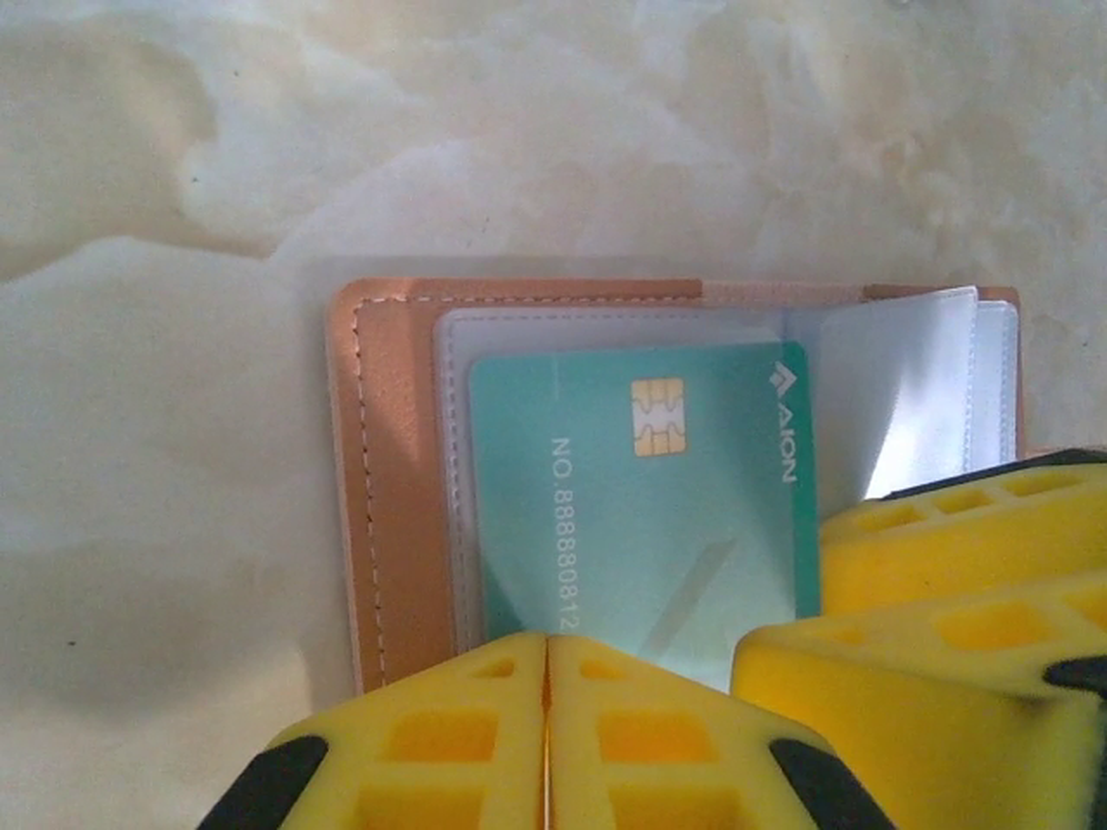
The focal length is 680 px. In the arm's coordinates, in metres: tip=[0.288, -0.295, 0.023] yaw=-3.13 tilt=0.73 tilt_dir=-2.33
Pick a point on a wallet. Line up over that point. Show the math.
Wallet: at (405, 488)
Spot straight below the gripper: (517, 653)
Offset right in the image ≈ -0.019 m
Offset up in the image ≈ 0.024 m
Image right, in the arm's axes = (cos(yaw), sin(yaw)) = (cos(-3.13), sin(-3.13)) = (-1.000, -0.012)
Image up, in the arm's axes = (-sin(yaw), cos(yaw)) = (0.012, -1.000)
Move = offset right * image right + offset up * image up = -0.019 * (-1.000, -0.012) + 0.024 * (0.012, -1.000) = (0.019, -0.024) m
Target = tip + move = (0.288, -0.295) + (0.019, -0.024) = (0.307, -0.319) m
Length of the move = sqrt(0.019^2 + (-0.024)^2) = 0.031 m
Lined up to begin with (within 0.02 m)? 0.031 >= 0.02, so no
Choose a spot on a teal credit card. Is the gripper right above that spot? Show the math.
Teal credit card: at (647, 519)
Spot straight below the gripper: (517, 653)
Offset right in the image ≈ 0.013 m
Offset up in the image ≈ 0.020 m
Image right, in the arm's axes = (cos(yaw), sin(yaw)) = (cos(-3.13), sin(-3.13)) = (-1.000, -0.012)
Image up, in the arm's axes = (-sin(yaw), cos(yaw)) = (0.012, -1.000)
Move = offset right * image right + offset up * image up = 0.013 * (-1.000, -0.012) + 0.020 * (0.012, -1.000) = (-0.013, -0.020) m
Target = tip + move = (0.288, -0.295) + (-0.013, -0.020) = (0.275, -0.315) m
Length of the move = sqrt((-0.013)^2 + (-0.020)^2) = 0.024 m
Lined up (within 0.02 m)? 0.024 >= 0.02, so no
